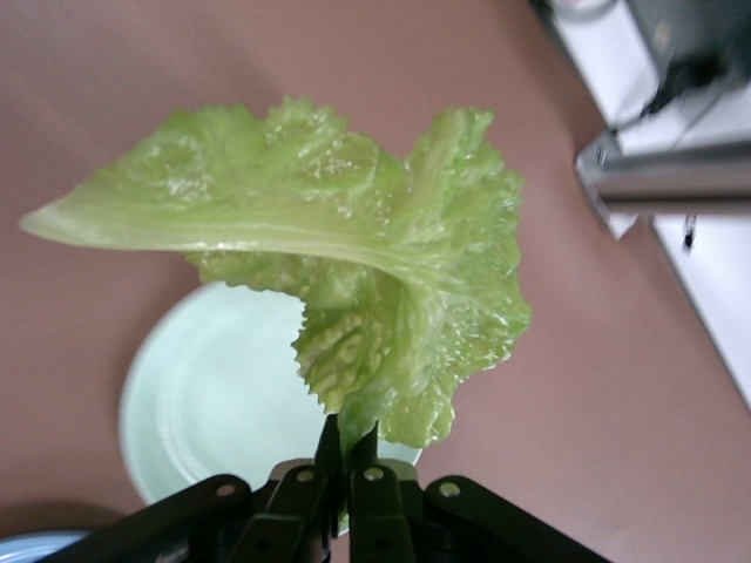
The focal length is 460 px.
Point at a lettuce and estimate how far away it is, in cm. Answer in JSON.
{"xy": [397, 251], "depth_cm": 13.7}
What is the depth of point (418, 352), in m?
0.149
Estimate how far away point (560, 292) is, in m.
0.380
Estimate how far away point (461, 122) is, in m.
0.148
